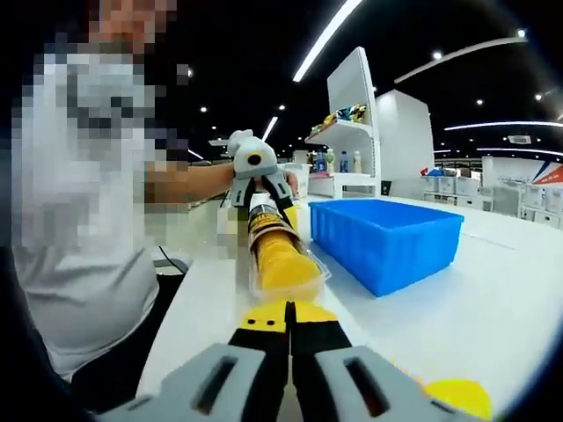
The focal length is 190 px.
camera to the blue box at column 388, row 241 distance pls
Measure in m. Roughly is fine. ~0.14 metres
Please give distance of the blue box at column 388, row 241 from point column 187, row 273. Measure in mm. ~243 millimetres
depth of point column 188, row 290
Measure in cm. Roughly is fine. ~17 centimetres
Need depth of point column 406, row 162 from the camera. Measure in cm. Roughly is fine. ~243 centimetres
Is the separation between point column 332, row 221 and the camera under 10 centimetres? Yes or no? no
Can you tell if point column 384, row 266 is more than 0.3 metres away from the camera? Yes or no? no
